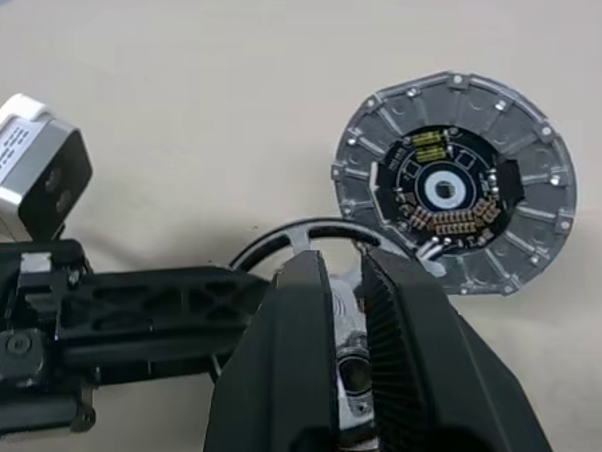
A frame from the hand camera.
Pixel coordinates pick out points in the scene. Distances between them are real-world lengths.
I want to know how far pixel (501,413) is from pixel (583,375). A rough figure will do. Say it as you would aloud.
Seven inches.

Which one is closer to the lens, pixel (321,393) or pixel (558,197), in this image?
Pixel (321,393).

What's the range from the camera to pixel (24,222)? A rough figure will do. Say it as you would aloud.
Seven inches.

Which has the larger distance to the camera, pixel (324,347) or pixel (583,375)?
Pixel (583,375).

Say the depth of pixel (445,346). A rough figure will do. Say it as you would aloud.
Three inches.

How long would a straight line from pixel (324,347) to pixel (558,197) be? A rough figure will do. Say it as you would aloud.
Six inches.

